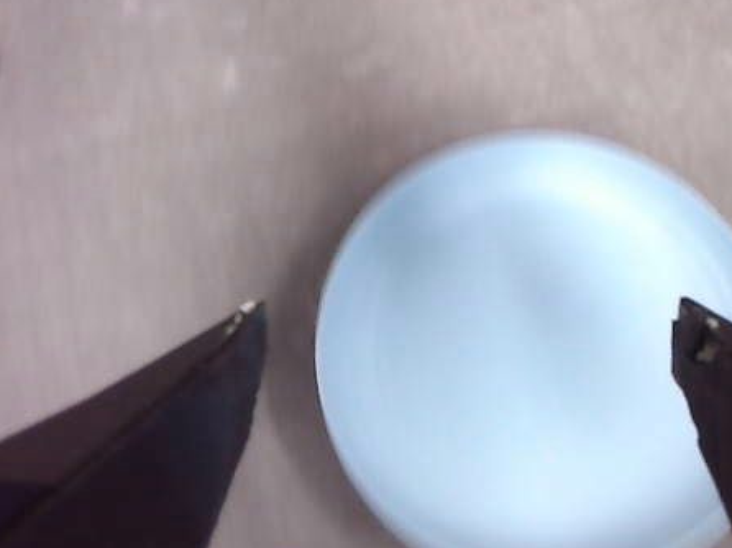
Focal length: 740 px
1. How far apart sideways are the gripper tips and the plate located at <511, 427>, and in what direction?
For the plate located at <511, 427>: 18 millimeters to the right.
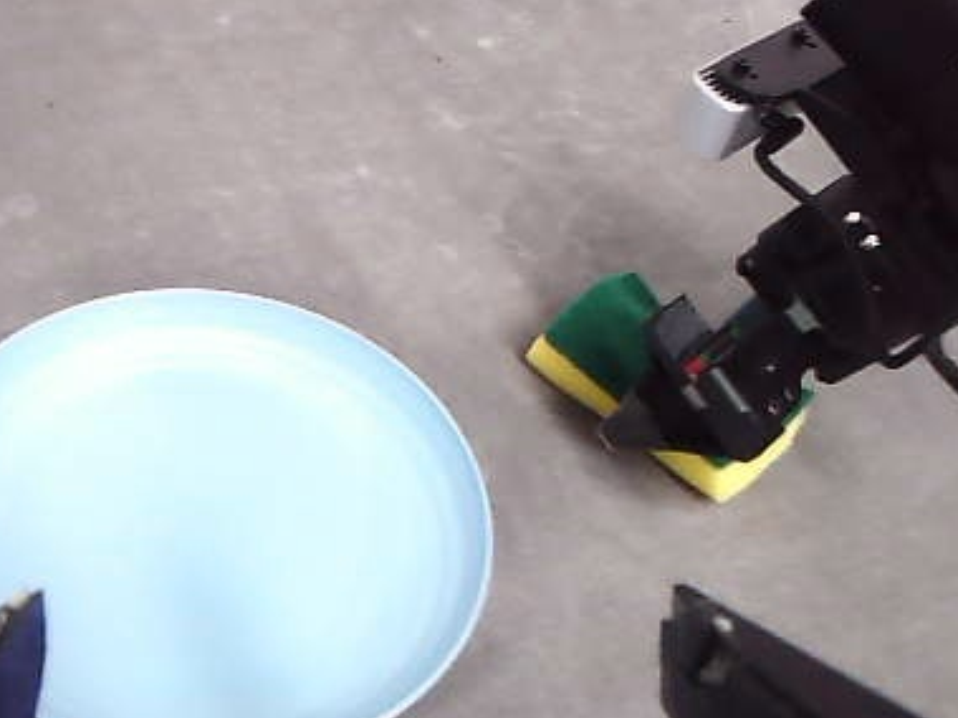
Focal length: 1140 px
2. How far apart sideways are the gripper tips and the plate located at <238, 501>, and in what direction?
For the plate located at <238, 501>: 43 millimeters to the left.
